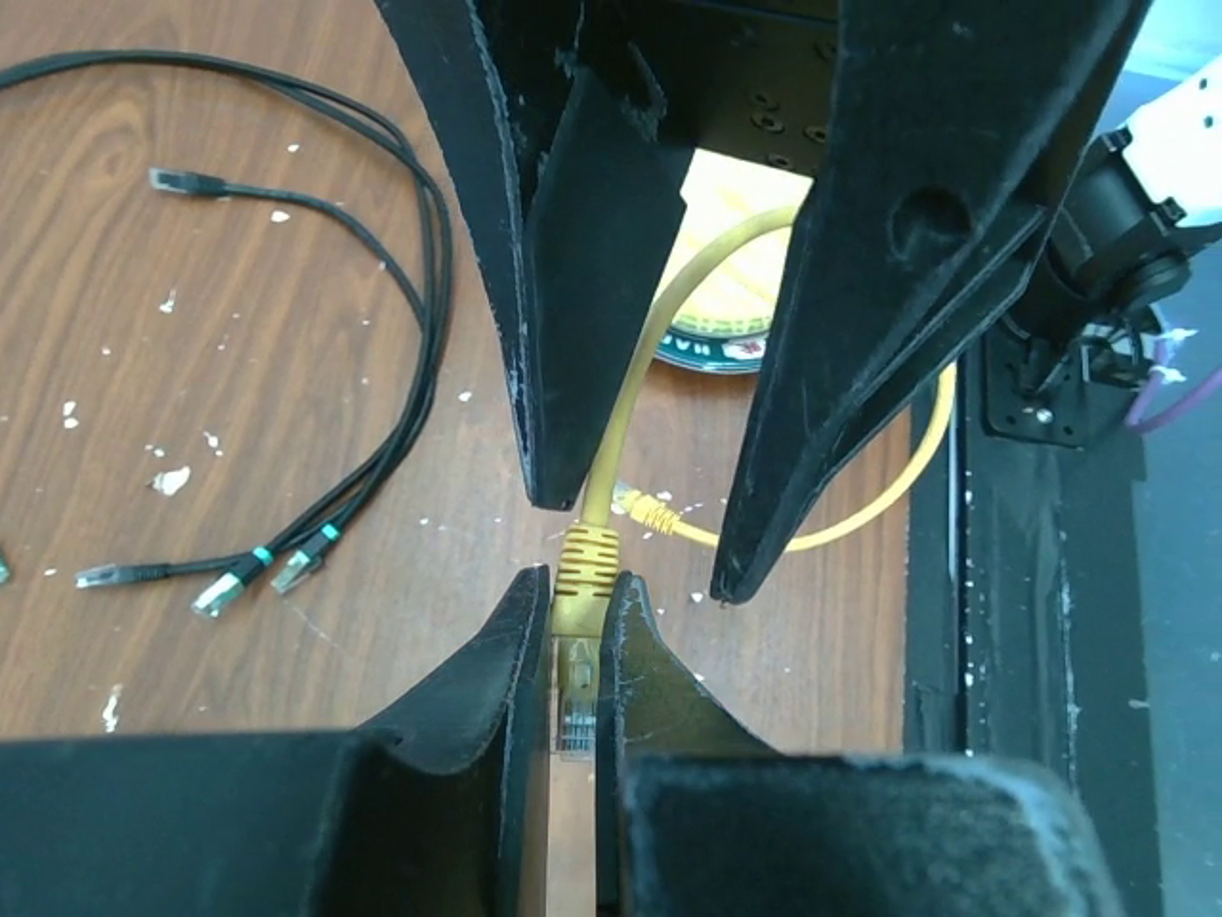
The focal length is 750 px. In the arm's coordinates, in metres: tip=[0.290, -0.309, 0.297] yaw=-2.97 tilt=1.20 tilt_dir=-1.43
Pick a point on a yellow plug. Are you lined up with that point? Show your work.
Yellow plug: at (587, 568)
Spot straight below the gripper: (582, 587)
Error right in the image ≈ 0.000 m
Error up in the image ≈ 0.002 m
Image right, in the arm's axes = (cos(yaw), sin(yaw)) = (cos(-2.97), sin(-2.97)) = (-0.985, -0.171)
Image up, in the arm's axes = (-sin(yaw), cos(yaw)) = (0.171, -0.985)
Move = error right * image right + error up * image up = 0.000 * (-0.985, -0.171) + 0.002 * (0.171, -0.985) = (0.000, -0.002) m
Goal = tip + move = (0.290, -0.309) + (0.000, -0.002) = (0.290, -0.311) m
Length of the move = sqrt(0.000^2 + (-0.002)^2) = 0.002 m
Lined up (within 0.02 m)? 0.002 < 0.02, so yes
